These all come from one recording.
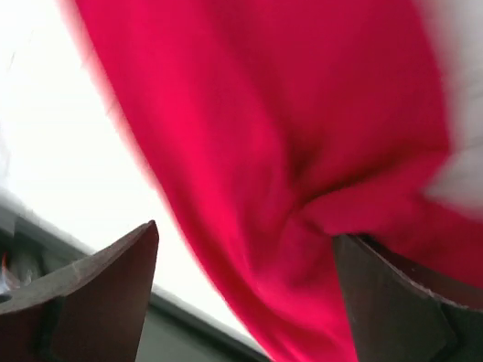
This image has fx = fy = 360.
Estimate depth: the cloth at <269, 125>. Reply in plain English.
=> Along the camera's viewing axis, the cloth at <269, 125> is 15.1 cm out.
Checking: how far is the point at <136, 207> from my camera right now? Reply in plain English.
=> The point at <136, 207> appears at a camera distance of 25.6 cm.
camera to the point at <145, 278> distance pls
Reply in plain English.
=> The camera depth at the point at <145, 278> is 12.9 cm.
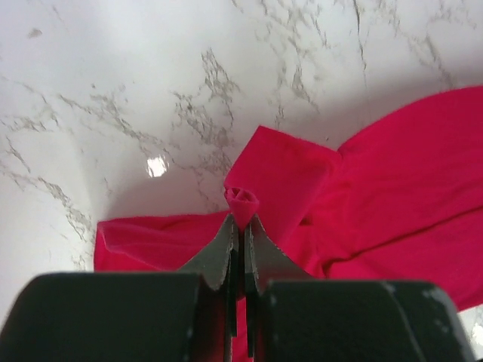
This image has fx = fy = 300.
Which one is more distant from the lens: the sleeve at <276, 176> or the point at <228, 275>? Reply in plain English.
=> Between the point at <228, 275> and the sleeve at <276, 176>, the one that lies farther from the camera is the sleeve at <276, 176>.
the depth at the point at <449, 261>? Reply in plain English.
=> The point at <449, 261> has a depth from the camera of 36.6 cm.
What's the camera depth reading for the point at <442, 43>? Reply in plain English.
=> In this image, the depth of the point at <442, 43> is roughly 30.9 cm.
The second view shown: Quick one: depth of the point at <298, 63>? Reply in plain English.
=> From where the picture was taken, the point at <298, 63> is about 29.3 cm away.
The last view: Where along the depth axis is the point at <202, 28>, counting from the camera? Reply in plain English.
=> Looking through the camera, the point at <202, 28> is about 27.4 cm away.
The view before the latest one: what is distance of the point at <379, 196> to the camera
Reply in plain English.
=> From the lens, the point at <379, 196> is about 13.3 cm away.
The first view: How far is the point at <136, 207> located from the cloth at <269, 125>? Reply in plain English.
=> Measured point to point, the point at <136, 207> and the cloth at <269, 125> are 14.2 cm apart.
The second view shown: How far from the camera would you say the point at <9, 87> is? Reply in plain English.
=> The distance from the camera to the point at <9, 87> is 26.3 cm.
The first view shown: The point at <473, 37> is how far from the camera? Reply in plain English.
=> Seen from the camera, the point at <473, 37> lies at a depth of 11.0 cm.
